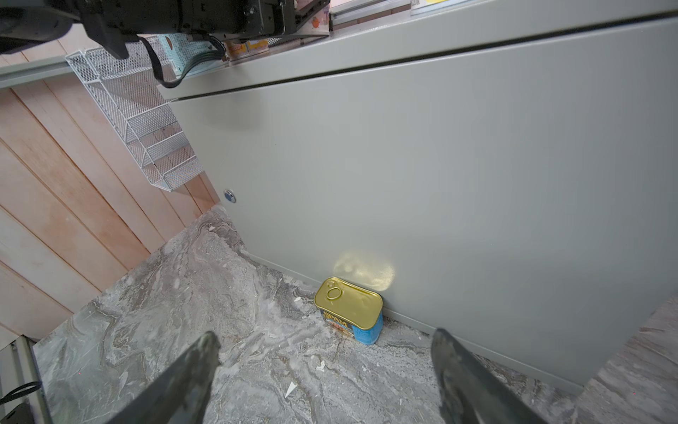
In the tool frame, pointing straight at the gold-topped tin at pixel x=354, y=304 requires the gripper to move down.
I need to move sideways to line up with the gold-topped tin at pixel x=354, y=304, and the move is 4.9 cm to the right.
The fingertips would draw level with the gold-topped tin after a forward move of 18.7 cm.
